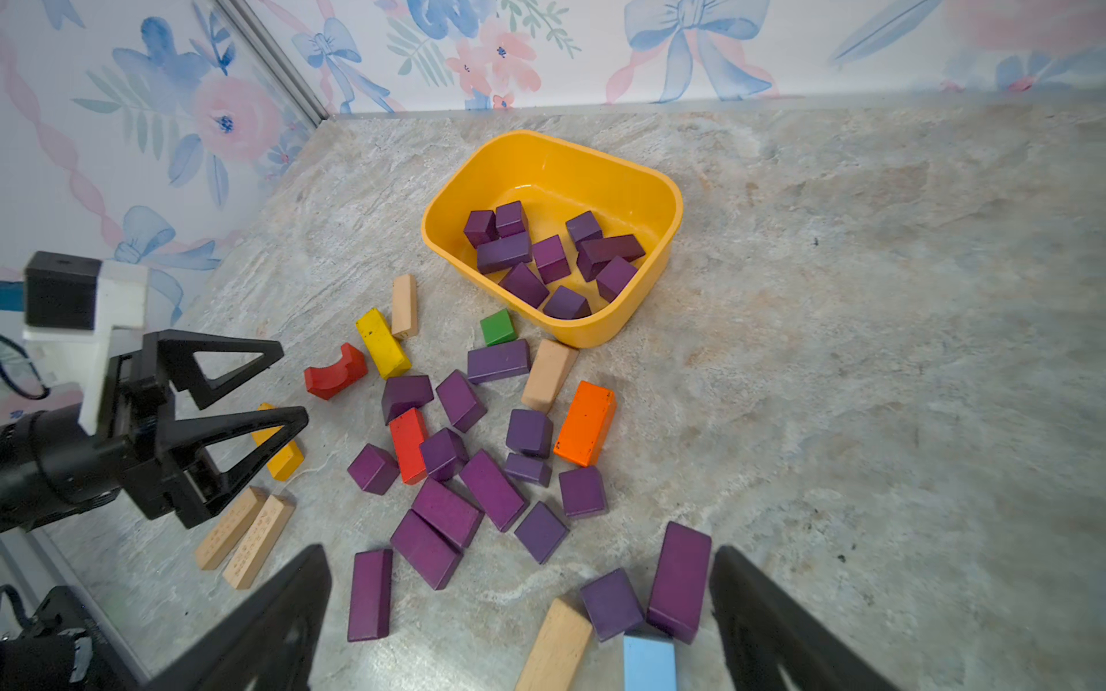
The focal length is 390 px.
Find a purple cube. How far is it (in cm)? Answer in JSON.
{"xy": [612, 606], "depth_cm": 26.3}
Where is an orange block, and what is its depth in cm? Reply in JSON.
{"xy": [585, 428], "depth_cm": 31.8}
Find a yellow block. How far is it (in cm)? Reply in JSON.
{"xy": [382, 344], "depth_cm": 44.5}
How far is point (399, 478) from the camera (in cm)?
38.5
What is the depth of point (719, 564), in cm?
9.1
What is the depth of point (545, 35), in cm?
48.7
